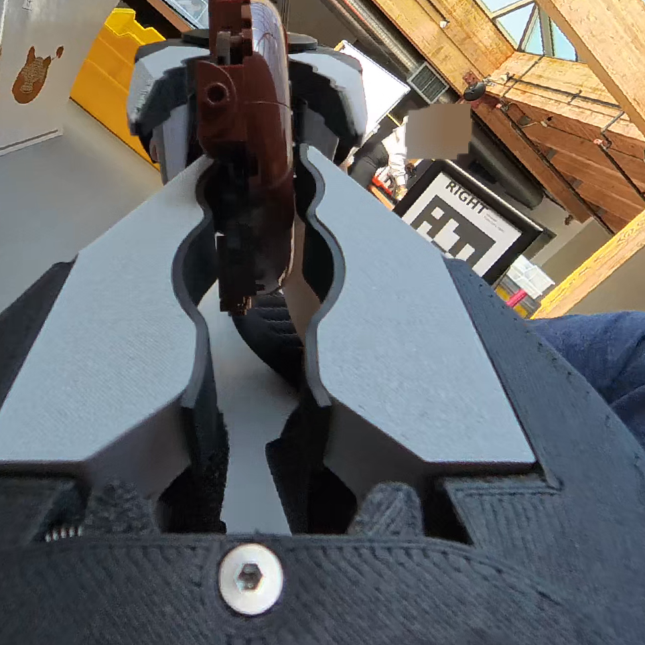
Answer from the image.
Question: I need to know: is the spot at pixel (134, 293) over 20 centimetres from the camera? Reply YES or NO.
Answer: NO.

Question: I need to know: is the spot at pixel (386, 386) over 20 centimetres from the camera? Reply YES or NO.
Answer: NO.

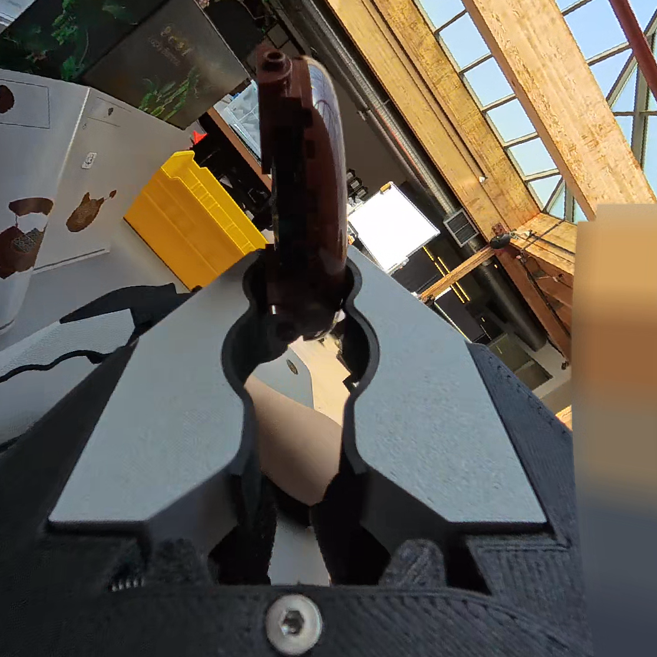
Question: I need to know: is the spot at pixel (35, 466) over 16 centimetres from the camera? Reply YES or NO.
Answer: NO.

Question: I need to know: is the spot at pixel (43, 524) over 4 centimetres from the camera? Reply YES or NO.
Answer: YES.

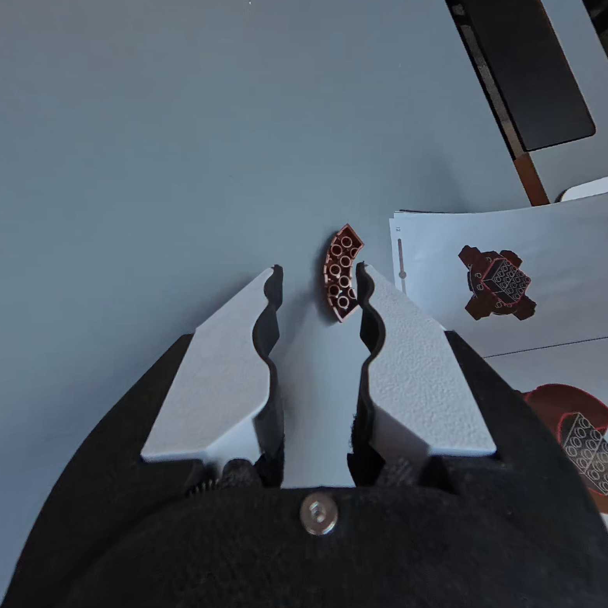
Question: I need to know: is the spot at pixel (596, 199) over 8 centimetres from the camera? Reply YES or NO.
Answer: YES.

Question: I need to know: is the spot at pixel (571, 40) over 10 centimetres from the camera? Reply YES or NO.
Answer: YES.

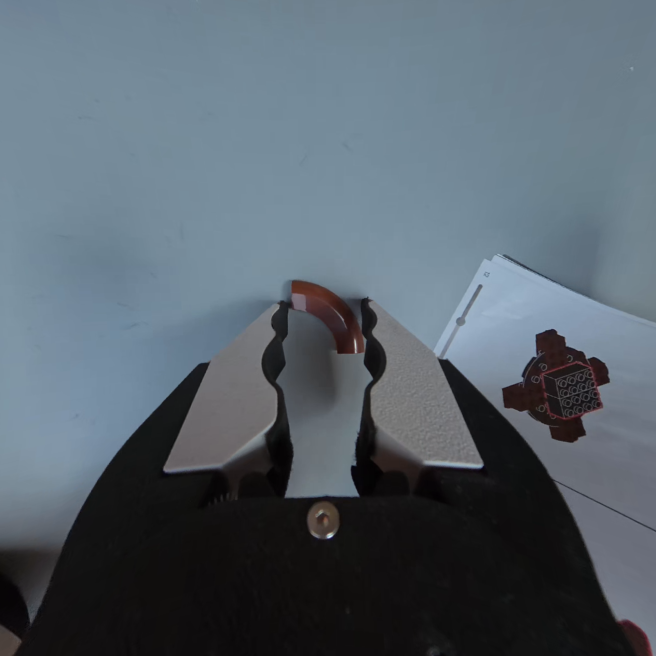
Question: I need to know: is the spot at pixel (312, 123) over 7 centimetres from the camera? Reply YES or NO.
Answer: YES.

Question: I need to know: is the spot at pixel (512, 7) over 24 centimetres from the camera? Reply YES or NO.
Answer: NO.

